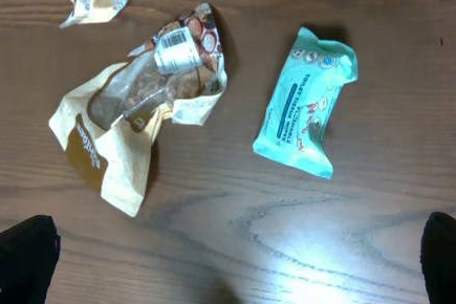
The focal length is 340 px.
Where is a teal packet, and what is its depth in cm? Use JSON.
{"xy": [305, 102], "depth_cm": 28.1}
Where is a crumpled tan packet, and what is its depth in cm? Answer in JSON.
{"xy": [138, 110], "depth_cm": 32.9}
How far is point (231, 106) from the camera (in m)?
0.345
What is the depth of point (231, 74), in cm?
34.4
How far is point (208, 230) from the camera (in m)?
0.354
